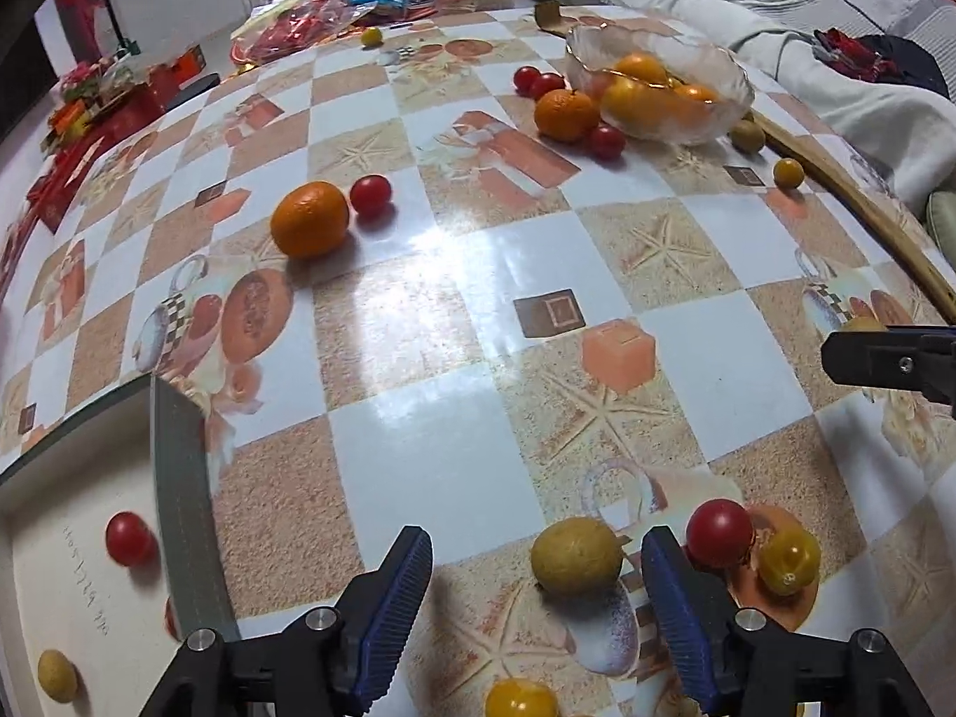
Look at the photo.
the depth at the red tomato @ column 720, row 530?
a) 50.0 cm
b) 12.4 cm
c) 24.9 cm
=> b) 12.4 cm
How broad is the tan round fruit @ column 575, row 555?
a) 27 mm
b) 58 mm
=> a) 27 mm
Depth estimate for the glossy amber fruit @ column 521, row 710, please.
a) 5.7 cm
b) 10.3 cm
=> b) 10.3 cm
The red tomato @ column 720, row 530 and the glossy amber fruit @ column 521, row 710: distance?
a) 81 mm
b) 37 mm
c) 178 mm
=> a) 81 mm
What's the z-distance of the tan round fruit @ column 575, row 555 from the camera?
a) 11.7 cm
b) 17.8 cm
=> a) 11.7 cm
